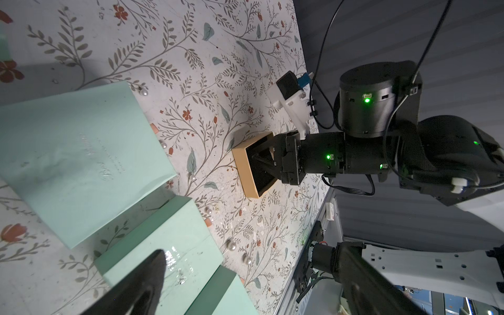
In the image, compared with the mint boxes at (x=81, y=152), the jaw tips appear lower.
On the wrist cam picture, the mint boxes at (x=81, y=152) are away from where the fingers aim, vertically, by 3 cm up.
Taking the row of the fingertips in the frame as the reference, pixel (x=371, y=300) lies below it.
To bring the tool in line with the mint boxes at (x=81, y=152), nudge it left.
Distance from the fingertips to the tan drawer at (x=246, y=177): 21 cm.
